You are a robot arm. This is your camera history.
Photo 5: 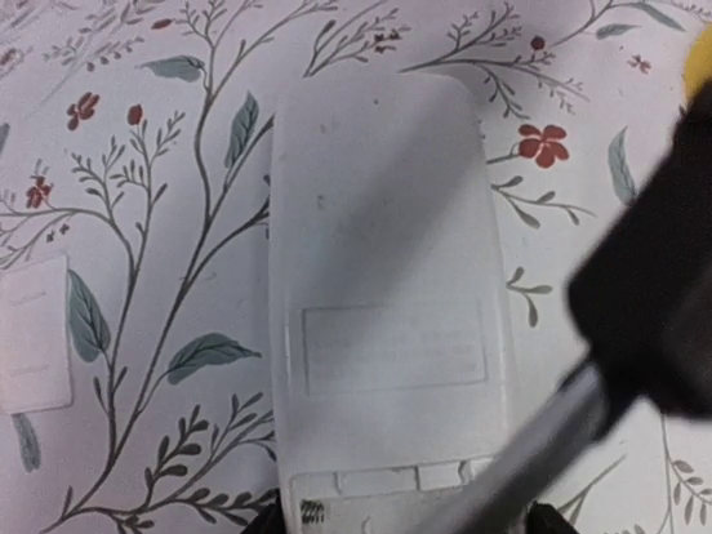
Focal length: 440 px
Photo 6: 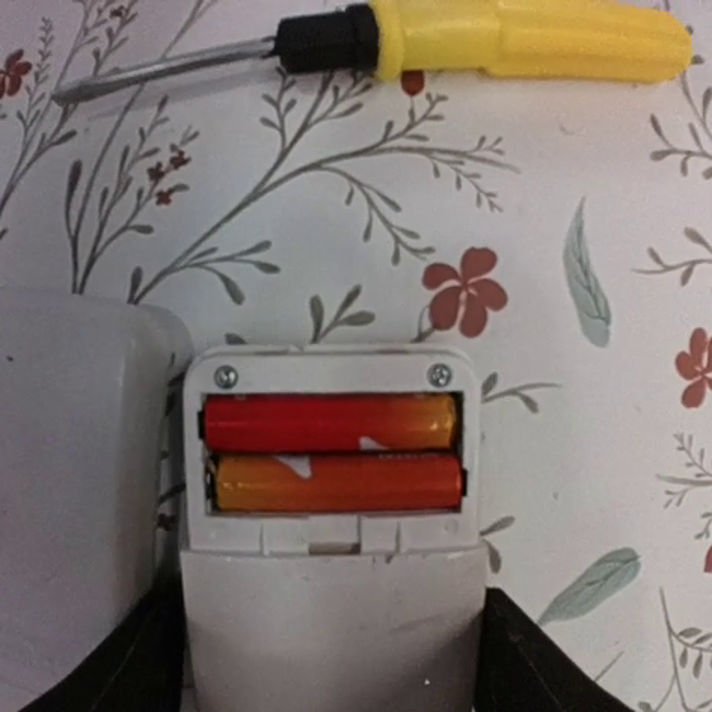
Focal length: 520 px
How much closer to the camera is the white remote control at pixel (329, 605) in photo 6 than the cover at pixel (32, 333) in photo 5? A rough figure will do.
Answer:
0.02 meters.
